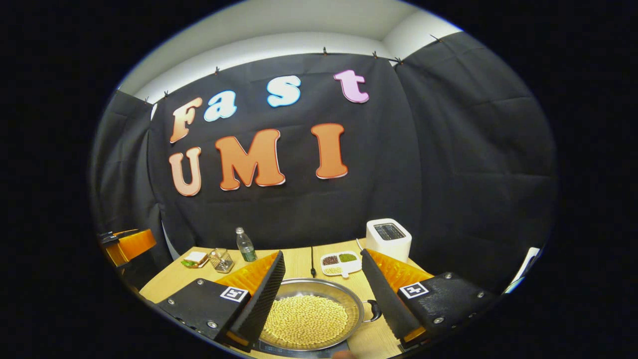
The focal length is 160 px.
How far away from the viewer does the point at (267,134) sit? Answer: 74.3 centimeters
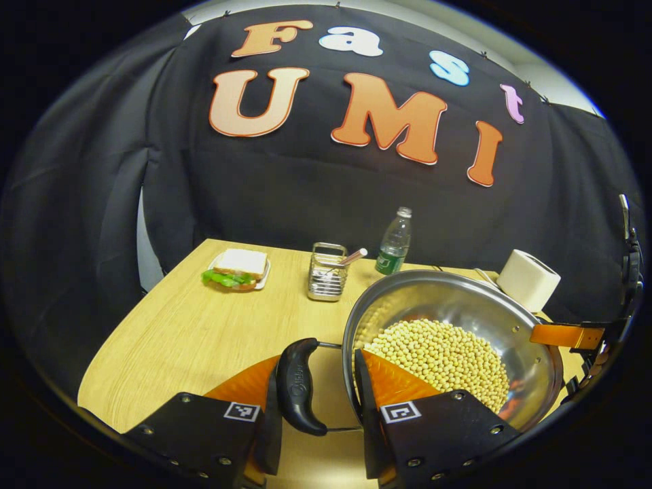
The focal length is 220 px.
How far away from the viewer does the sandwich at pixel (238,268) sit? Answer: 40.7 centimeters
